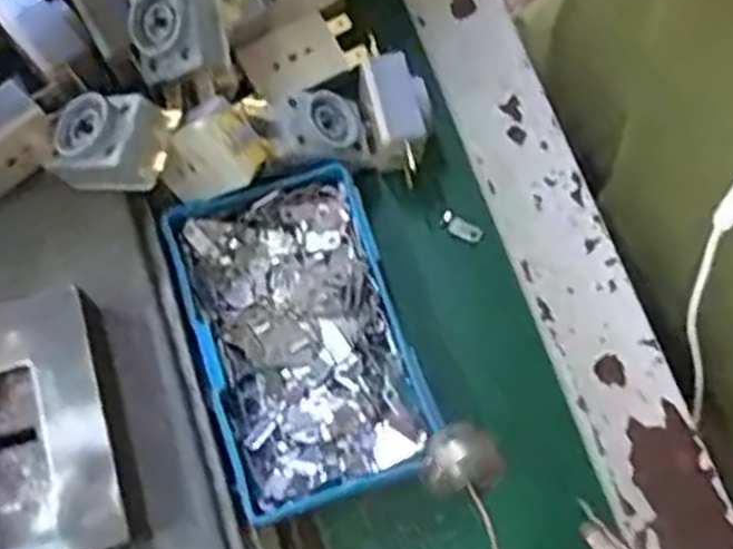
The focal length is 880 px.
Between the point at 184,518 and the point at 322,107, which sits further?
the point at 322,107

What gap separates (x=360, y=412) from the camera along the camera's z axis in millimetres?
311

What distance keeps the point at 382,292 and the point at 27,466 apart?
5.11 inches

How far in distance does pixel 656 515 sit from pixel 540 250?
0.104 metres

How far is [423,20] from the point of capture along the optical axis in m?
0.371

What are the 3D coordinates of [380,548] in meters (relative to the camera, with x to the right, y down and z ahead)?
(0.005, 0.095, 0.306)

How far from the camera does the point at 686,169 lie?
325 millimetres

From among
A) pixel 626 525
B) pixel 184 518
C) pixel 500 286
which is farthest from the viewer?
pixel 500 286

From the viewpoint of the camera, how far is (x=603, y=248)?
0.339m

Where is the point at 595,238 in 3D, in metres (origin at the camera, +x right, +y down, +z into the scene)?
(0.089, -0.014, 0.341)

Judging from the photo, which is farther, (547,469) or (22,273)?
(547,469)

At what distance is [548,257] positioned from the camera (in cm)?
33.9

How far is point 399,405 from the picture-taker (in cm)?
30.9

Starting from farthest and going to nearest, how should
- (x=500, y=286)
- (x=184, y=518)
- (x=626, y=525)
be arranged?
(x=500, y=286)
(x=626, y=525)
(x=184, y=518)

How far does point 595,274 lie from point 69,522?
205 mm

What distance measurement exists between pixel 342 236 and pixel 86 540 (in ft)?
0.440

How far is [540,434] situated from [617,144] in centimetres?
12.3

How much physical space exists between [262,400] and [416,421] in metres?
0.055

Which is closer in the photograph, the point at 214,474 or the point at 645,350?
the point at 214,474

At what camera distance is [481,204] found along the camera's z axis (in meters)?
0.350

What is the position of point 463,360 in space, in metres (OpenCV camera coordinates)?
(0.038, 0.034, 0.344)

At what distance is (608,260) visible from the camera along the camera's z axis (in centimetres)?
33.8

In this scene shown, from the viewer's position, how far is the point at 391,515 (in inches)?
12.17
